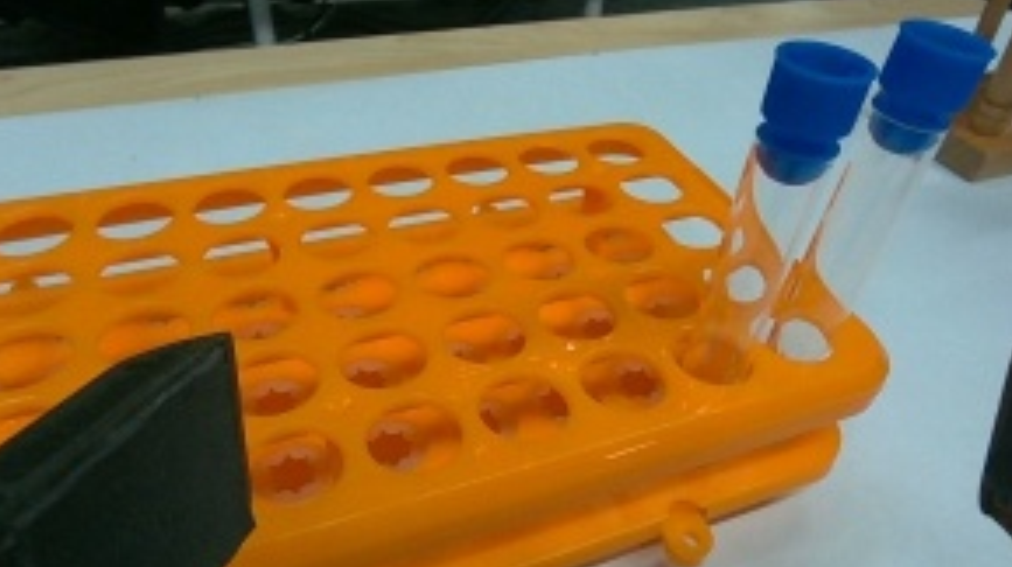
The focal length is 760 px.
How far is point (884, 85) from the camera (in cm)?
13.4
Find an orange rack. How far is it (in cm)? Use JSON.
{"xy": [453, 288], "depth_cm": 18.1}
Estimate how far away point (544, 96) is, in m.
0.364
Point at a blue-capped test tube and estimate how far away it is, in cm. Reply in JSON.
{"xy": [817, 85], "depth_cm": 11.7}
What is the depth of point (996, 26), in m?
0.354
